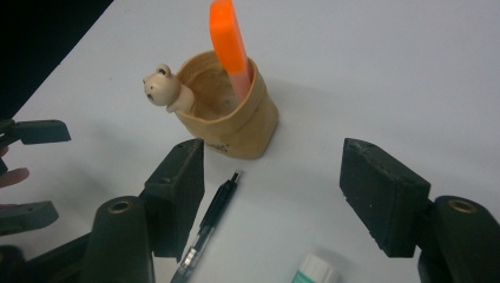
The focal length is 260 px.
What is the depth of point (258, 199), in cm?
22.4
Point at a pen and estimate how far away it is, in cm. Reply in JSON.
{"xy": [224, 27], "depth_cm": 14.7}
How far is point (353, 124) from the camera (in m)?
0.224
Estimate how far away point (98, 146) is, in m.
0.326
